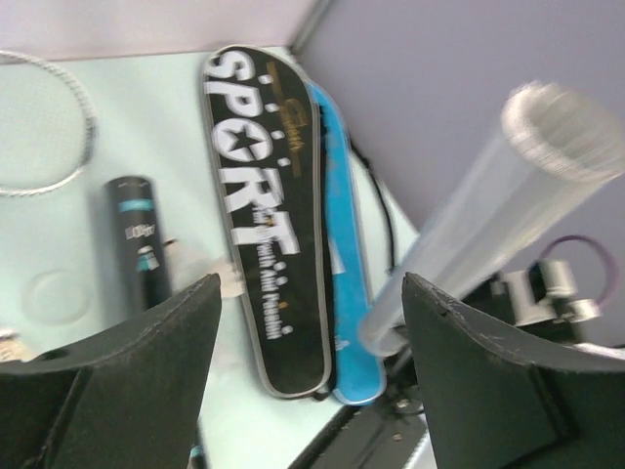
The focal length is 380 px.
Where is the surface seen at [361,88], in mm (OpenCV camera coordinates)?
(110, -356, 910)

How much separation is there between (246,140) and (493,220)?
555mm

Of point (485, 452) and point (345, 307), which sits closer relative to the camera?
point (485, 452)

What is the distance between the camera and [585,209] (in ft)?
2.329

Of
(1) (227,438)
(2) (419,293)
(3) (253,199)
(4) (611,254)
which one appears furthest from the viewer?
(4) (611,254)

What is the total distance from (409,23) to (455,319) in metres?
0.842

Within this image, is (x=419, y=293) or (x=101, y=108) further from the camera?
(x=101, y=108)

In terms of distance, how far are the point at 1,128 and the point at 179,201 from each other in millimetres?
243

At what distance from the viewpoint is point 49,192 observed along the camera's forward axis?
50.2 centimetres

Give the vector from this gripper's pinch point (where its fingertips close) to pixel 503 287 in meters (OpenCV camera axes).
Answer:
(0.208, 0.038, 0.267)

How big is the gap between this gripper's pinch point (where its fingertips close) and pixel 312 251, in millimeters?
513

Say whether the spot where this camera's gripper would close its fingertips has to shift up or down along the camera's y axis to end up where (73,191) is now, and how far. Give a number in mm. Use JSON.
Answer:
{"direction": "up", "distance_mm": 80}

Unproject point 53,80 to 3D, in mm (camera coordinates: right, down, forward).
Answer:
(-399, -238, 574)

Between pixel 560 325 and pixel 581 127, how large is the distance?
264 mm

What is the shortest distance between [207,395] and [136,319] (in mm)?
454

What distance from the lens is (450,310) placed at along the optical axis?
0.103m

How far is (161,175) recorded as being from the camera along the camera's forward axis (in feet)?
1.979

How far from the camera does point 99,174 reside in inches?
21.67

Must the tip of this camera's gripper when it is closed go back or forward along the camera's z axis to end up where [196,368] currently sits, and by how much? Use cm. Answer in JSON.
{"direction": "back", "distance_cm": 3.1}

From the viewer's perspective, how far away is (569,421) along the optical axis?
5.7 centimetres

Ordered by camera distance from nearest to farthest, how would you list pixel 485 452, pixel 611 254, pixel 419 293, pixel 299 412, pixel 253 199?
1. pixel 485 452
2. pixel 419 293
3. pixel 299 412
4. pixel 253 199
5. pixel 611 254

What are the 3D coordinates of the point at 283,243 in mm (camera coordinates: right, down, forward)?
(-54, 11, 642)

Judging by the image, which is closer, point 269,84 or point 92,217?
point 92,217

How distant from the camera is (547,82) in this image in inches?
26.34

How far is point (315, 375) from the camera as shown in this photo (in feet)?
1.828

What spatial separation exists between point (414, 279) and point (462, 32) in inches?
29.86

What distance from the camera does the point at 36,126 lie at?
0.531m
